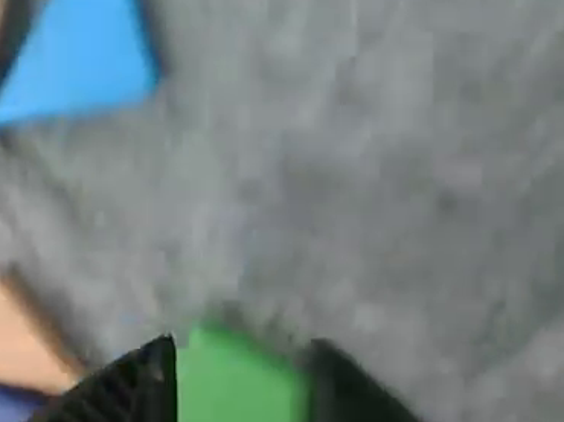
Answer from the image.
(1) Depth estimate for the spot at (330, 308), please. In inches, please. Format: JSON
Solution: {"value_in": 6.0}
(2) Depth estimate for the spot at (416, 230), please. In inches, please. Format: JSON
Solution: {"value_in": 5.9}
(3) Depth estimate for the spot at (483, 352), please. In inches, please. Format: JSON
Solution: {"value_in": 6.3}
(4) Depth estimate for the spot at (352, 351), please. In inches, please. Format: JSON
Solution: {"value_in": 6.2}
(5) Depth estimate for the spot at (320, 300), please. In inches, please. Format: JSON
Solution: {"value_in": 6.0}
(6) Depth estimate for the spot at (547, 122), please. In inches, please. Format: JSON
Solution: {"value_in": 5.8}
